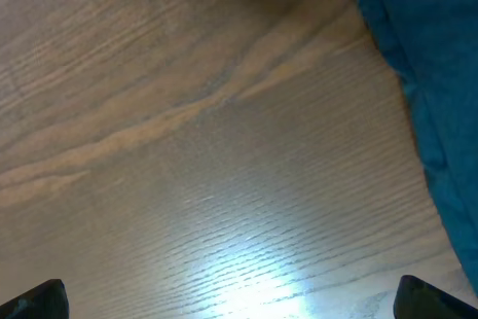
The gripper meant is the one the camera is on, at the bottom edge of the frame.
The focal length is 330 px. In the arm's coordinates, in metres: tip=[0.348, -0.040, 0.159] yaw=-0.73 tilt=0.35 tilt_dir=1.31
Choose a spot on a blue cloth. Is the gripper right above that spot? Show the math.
Blue cloth: at (470, 50)
Going straight down, the gripper lands at: (264, 203)
Error right in the picture ≈ 0.132 m
Error up in the picture ≈ 0.107 m
Picture right, in the arm's axes = (cos(yaw), sin(yaw)) = (cos(-0.73), sin(-0.73)) = (0.745, -0.667)
Picture up, in the arm's axes = (-sin(yaw), cos(yaw)) = (0.667, 0.745)
Move = error right · picture right + error up · picture up = 0.132 · (0.745, -0.667) + 0.107 · (0.667, 0.745) = (0.170, -0.008) m
Target = tip + move = (0.348, -0.040) + (0.170, -0.008) = (0.518, -0.048) m
Distance to move = √(0.170² + (-0.008)²) = 0.170 m
Lined up (within 0.02 m)? 0.170 ≥ 0.02, so no
